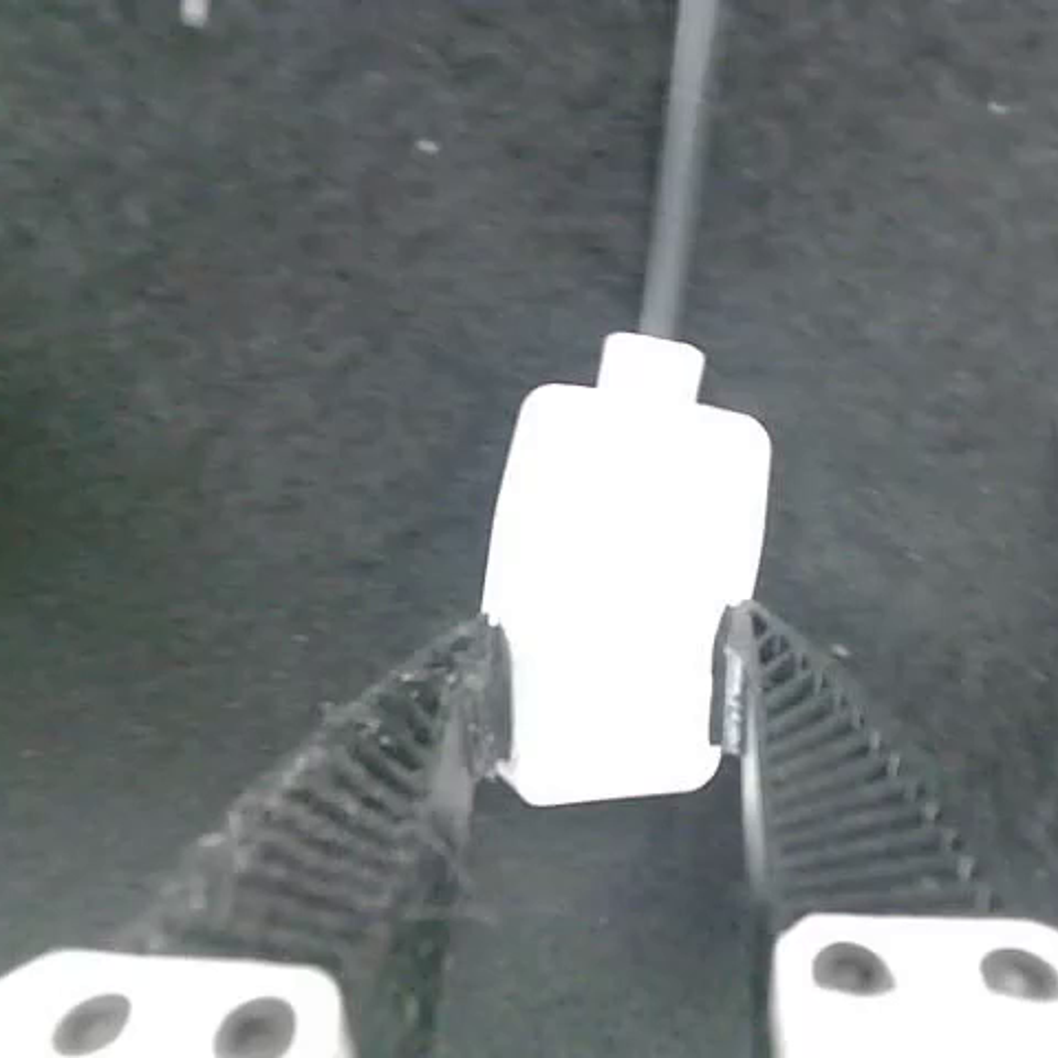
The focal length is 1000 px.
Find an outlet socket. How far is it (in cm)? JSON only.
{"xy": [629, 554], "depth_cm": 12.7}
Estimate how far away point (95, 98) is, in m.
0.124
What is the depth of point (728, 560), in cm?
12.8
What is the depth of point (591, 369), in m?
0.134
